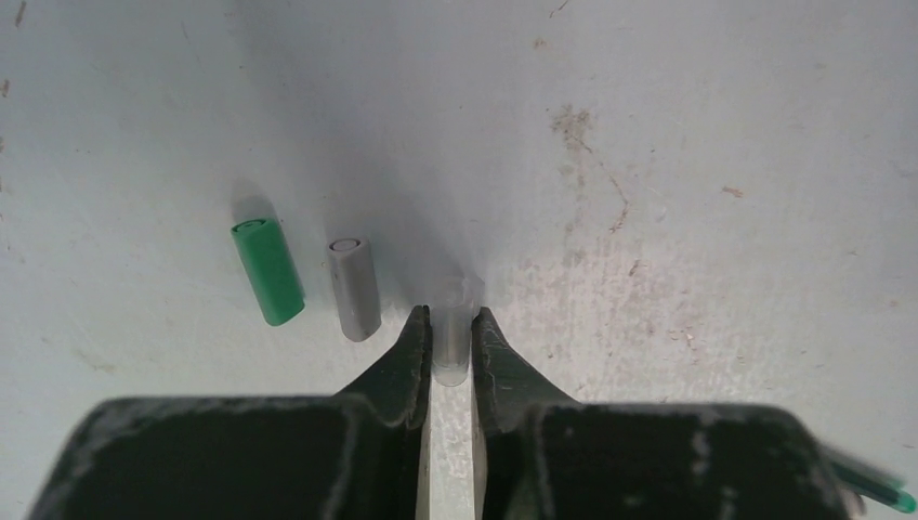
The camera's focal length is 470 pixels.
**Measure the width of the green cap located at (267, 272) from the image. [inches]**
0.5in wide.

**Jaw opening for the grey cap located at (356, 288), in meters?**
My estimate is 0.013m.

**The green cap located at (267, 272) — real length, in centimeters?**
About 3.2cm, I think.

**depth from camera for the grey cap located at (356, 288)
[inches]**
Its depth is about 5.5in.

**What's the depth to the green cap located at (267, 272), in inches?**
The camera is 5.3in from the green cap located at (267, 272).

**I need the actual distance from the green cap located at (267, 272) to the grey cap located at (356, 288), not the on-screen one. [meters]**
Around 0.026m, point to point.

